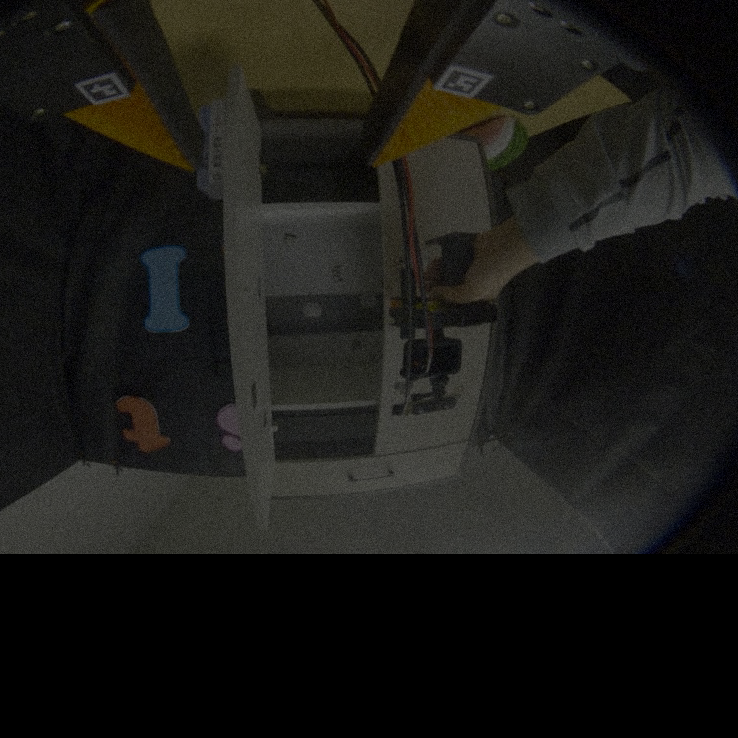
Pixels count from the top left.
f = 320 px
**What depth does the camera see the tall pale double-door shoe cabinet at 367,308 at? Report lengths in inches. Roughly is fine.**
Approx. 37 inches.

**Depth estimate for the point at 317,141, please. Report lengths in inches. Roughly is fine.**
Approx. 29 inches.

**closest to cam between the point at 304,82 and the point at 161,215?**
The point at 304,82.

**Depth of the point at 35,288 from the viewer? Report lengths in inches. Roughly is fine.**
Approx. 21 inches.

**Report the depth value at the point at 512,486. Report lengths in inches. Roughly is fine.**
Approx. 61 inches.

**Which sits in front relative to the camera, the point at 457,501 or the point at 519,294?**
The point at 519,294.

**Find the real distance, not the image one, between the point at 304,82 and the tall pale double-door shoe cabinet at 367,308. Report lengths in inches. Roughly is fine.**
Approx. 28 inches.

